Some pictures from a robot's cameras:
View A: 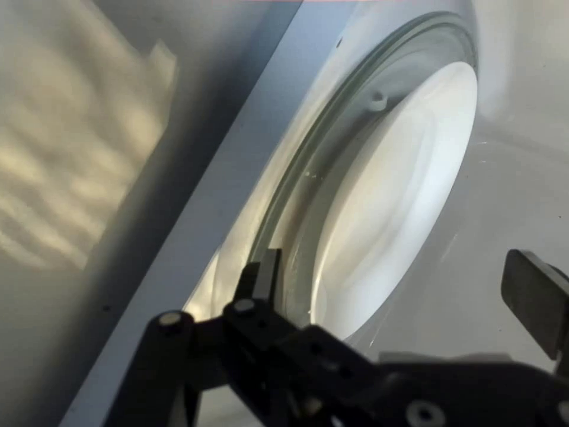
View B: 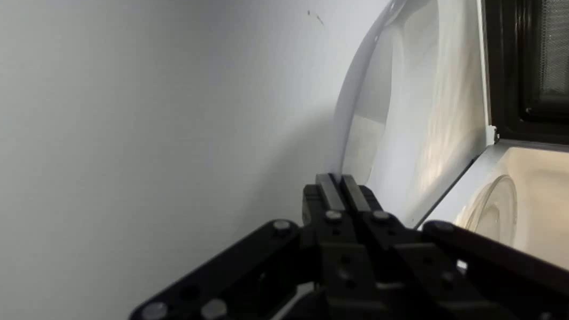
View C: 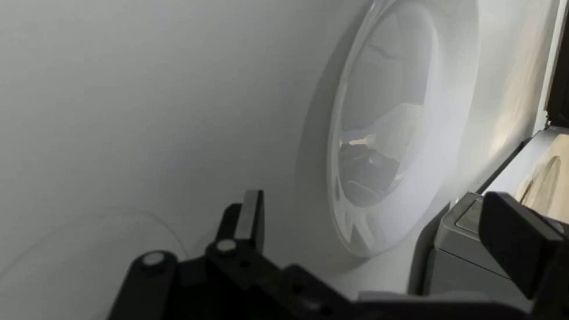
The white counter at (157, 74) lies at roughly 13 centimeters from the camera.
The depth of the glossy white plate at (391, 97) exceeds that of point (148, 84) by 12 centimeters.
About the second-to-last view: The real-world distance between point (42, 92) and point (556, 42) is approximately 57 centimeters.
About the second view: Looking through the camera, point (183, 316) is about 8 centimeters away.
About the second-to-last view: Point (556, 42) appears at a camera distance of 48 centimeters.
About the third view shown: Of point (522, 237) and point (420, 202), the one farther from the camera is point (420, 202).
